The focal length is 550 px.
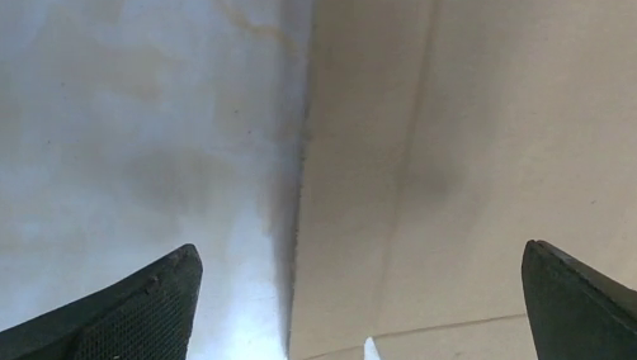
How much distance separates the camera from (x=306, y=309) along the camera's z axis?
0.614 feet

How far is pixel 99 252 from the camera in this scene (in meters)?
0.161

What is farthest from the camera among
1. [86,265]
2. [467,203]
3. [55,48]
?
[467,203]

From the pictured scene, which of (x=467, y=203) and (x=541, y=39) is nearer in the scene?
(x=541, y=39)

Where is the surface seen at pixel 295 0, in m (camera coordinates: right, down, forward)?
(-0.006, -0.049, 0.152)

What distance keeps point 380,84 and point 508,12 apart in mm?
44

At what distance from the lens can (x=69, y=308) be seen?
9.8 centimetres

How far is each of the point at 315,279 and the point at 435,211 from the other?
4.7cm

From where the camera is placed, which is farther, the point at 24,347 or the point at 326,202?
the point at 326,202

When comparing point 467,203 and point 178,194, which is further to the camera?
point 467,203

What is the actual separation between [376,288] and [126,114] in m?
0.099

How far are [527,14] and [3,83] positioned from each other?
0.468 feet

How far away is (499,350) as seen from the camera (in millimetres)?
219

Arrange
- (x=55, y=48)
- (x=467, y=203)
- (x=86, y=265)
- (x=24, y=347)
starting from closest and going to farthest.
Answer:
(x=24, y=347) < (x=55, y=48) < (x=86, y=265) < (x=467, y=203)

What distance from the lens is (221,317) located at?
0.588 feet

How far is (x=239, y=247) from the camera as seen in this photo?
173 mm

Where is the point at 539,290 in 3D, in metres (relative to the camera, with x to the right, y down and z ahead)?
(0.053, 0.027, 0.127)

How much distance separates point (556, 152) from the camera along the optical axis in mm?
183

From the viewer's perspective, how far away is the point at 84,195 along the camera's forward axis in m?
0.154

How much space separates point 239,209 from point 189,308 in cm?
4.0

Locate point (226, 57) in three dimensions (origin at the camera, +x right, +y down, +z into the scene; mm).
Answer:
(-25, -33, 152)

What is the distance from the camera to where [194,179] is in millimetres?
161

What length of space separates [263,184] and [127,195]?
0.038m
